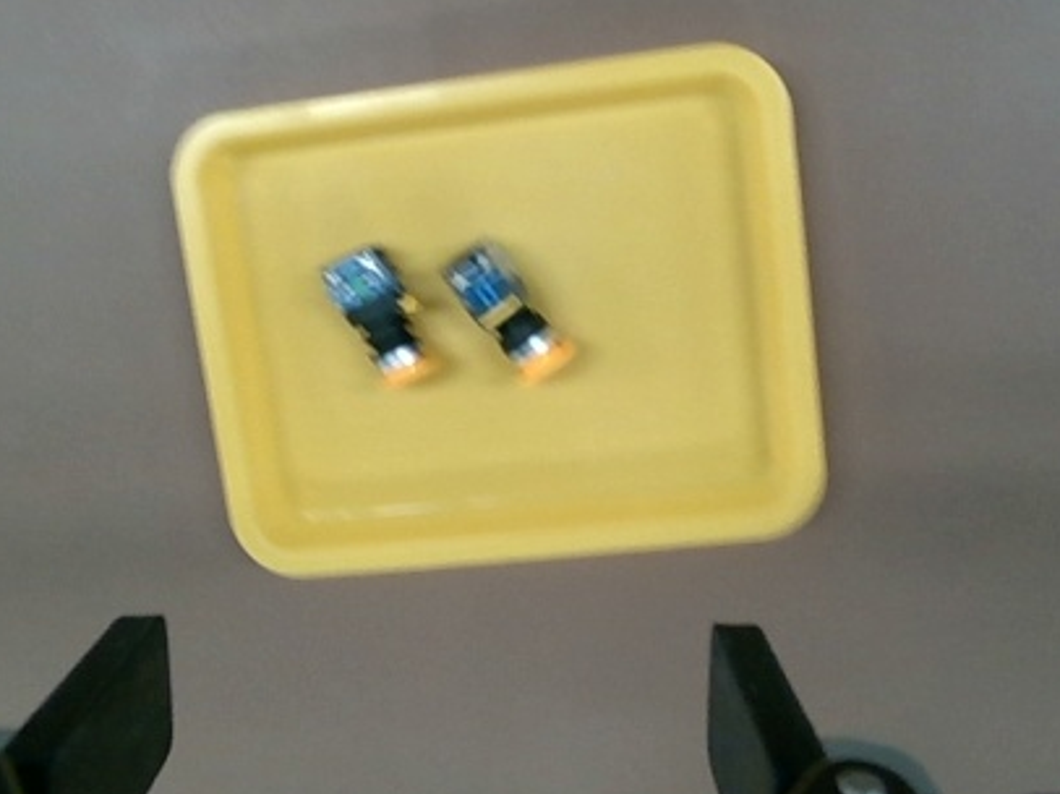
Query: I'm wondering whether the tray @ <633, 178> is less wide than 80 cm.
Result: yes
